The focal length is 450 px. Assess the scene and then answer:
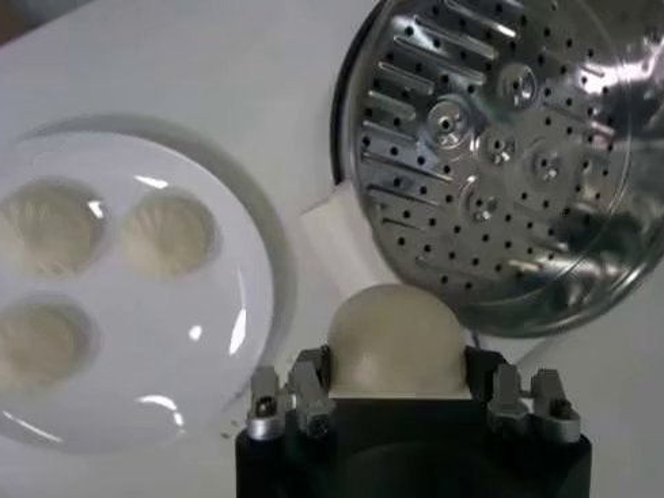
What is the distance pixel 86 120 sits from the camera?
0.45 metres

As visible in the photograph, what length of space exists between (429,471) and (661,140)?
1.232 feet

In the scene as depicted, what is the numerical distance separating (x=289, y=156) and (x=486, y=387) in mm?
364

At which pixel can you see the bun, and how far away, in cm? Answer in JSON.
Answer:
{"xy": [395, 339], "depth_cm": 21.3}

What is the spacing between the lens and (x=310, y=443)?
0.14 meters

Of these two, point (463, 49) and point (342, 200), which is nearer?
point (342, 200)

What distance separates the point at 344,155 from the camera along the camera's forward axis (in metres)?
0.32

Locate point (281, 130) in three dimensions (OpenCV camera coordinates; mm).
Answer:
(-53, -128, 490)

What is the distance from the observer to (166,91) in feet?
1.52

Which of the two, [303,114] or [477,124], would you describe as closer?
[477,124]

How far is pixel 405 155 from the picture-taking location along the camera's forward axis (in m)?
0.36

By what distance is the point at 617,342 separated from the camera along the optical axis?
511 mm

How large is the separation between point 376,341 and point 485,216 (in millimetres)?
221

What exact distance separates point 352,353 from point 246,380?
32.2 centimetres

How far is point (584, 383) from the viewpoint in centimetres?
49.4

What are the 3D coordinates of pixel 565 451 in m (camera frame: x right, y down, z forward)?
(0.075, 0.065, 0.134)

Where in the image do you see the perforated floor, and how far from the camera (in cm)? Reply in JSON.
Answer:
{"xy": [522, 151], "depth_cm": 38.1}

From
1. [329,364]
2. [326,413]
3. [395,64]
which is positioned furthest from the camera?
[395,64]

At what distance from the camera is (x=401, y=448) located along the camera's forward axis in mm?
136
